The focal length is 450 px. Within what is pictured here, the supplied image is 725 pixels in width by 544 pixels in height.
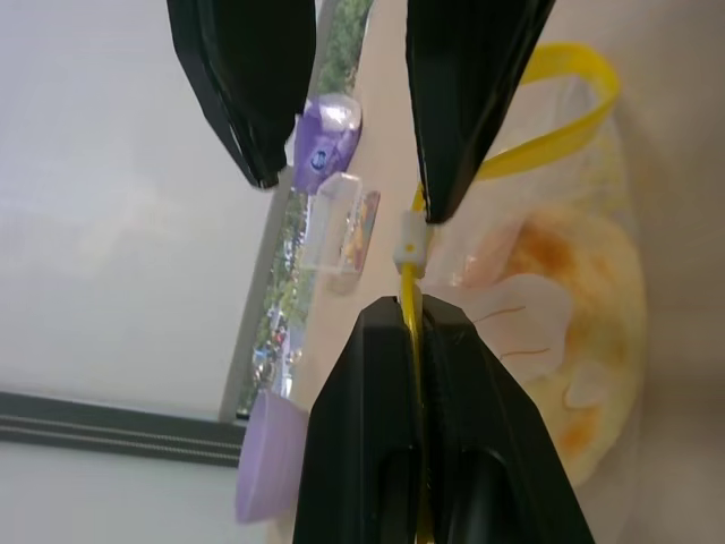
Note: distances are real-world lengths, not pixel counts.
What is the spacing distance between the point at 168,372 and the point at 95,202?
282mm

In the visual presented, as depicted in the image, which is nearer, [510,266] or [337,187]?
[510,266]

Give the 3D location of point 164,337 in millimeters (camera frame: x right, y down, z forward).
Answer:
(-314, 95, 694)

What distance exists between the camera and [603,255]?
0.137m

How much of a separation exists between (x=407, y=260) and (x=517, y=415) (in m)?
0.038

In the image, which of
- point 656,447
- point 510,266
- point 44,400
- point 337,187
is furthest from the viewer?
point 44,400

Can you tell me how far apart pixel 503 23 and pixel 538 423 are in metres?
0.059

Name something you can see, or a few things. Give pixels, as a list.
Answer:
- bun (571, 341)

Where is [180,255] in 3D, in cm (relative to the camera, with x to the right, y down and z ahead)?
(-29.3, -3.3, 70.3)

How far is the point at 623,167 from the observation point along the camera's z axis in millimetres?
141

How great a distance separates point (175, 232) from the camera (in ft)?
2.299

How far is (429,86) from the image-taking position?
7.0 cm

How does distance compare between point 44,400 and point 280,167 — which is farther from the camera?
point 44,400

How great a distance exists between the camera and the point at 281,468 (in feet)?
1.217

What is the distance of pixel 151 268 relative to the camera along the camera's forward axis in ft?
2.261

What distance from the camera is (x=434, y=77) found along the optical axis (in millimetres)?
70

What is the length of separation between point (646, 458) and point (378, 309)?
0.277 ft

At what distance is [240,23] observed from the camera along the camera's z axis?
78 mm
